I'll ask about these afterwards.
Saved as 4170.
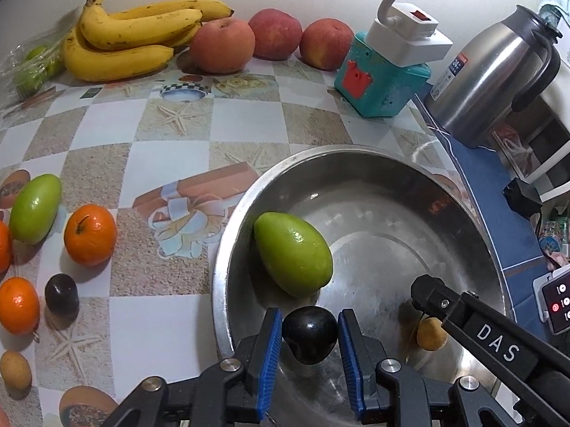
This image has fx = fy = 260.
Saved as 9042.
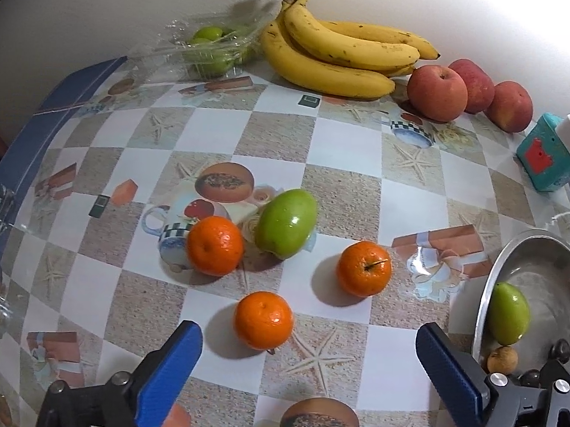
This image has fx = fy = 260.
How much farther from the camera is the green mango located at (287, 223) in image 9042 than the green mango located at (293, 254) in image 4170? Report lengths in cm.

2.8 cm.

